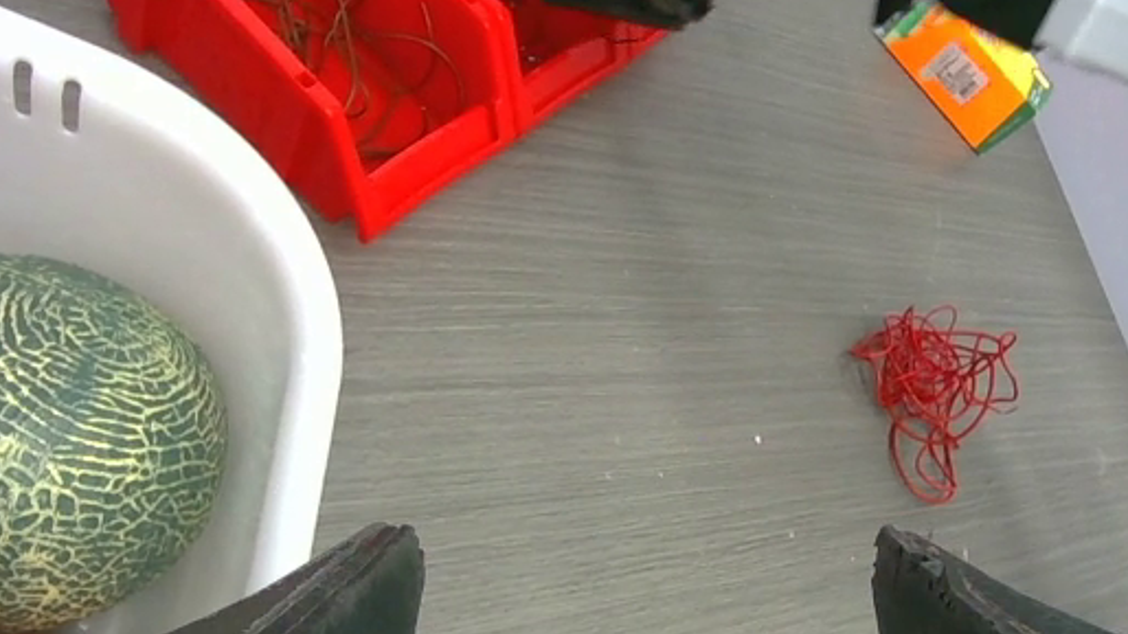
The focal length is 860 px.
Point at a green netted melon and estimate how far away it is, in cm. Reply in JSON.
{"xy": [95, 424], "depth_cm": 23.8}
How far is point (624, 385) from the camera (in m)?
0.495
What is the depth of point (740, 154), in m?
0.626
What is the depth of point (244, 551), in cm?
25.0
